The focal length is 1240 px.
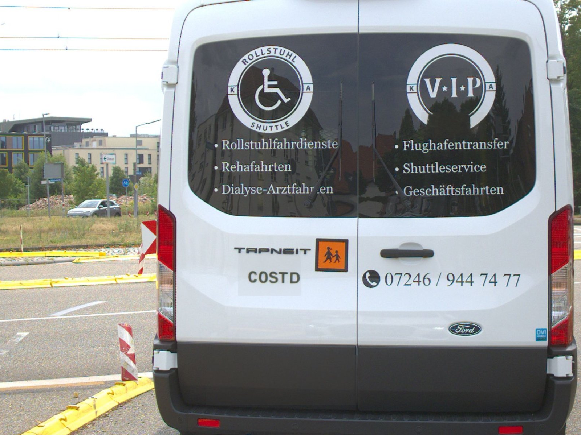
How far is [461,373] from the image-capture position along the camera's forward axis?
17.5 ft

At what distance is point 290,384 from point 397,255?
742 millimetres

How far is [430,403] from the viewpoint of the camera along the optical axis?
17.6 ft

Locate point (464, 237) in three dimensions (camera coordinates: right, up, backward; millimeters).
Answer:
(754, -88, -5385)

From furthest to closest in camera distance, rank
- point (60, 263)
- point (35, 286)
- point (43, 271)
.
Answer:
point (60, 263) > point (43, 271) > point (35, 286)

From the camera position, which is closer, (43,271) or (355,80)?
(355,80)

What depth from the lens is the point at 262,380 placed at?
546 cm

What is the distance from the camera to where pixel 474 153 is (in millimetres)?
5412

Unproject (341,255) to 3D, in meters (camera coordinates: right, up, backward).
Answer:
(0.22, -0.16, -5.40)

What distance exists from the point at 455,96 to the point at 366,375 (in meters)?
1.26

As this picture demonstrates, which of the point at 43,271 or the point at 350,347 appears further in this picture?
the point at 43,271

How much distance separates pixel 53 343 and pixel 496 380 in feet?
24.2

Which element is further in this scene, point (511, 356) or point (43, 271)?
point (43, 271)

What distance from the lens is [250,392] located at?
18.4 ft

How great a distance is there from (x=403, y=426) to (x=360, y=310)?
0.52 meters

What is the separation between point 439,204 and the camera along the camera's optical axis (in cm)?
540

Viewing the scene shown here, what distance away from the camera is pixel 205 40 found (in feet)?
18.4

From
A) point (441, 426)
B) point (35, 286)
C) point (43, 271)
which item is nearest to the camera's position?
point (441, 426)

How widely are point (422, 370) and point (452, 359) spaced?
0.45 feet

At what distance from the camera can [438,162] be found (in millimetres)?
5482

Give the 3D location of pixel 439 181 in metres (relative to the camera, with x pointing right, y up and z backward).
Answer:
(0.64, 0.15, -5.36)

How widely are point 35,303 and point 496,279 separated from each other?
11183 mm

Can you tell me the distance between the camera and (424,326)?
5.33 metres
